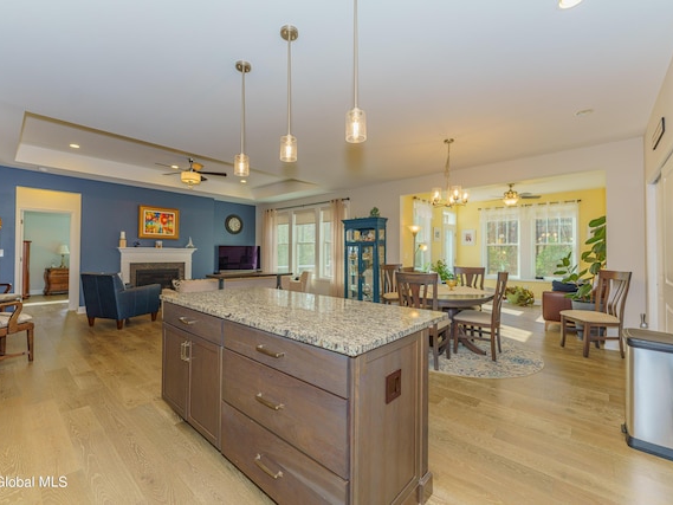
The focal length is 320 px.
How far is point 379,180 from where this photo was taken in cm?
623

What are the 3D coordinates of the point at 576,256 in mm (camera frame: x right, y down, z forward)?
(5237, 78, 7147)

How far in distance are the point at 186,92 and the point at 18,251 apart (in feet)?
17.1

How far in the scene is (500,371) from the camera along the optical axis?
329 cm

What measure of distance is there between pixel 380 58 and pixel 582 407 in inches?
123

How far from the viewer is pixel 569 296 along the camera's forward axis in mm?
4972

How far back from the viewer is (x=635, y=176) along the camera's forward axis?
160 inches

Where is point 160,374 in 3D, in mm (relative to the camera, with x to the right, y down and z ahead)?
(-1762, 1214, 3098)

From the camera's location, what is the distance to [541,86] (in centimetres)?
281

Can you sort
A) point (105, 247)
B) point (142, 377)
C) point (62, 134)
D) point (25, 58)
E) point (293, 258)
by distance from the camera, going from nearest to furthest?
point (25, 58)
point (142, 377)
point (62, 134)
point (105, 247)
point (293, 258)

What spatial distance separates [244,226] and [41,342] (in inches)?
212

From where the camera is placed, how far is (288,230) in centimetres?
842

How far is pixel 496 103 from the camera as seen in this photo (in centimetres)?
309

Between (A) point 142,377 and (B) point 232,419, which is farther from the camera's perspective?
(A) point 142,377

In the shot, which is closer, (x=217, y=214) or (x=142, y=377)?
(x=142, y=377)

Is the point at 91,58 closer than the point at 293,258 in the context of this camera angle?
Yes

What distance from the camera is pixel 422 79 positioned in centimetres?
267

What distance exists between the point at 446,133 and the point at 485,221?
5.34m

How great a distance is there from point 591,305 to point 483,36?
4.24 m

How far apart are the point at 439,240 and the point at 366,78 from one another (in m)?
6.03

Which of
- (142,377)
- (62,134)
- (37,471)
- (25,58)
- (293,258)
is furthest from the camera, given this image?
(293,258)

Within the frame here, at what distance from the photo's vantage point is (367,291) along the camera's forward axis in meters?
6.43

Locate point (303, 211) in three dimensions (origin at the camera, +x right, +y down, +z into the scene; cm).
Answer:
(-86, -106, 807)
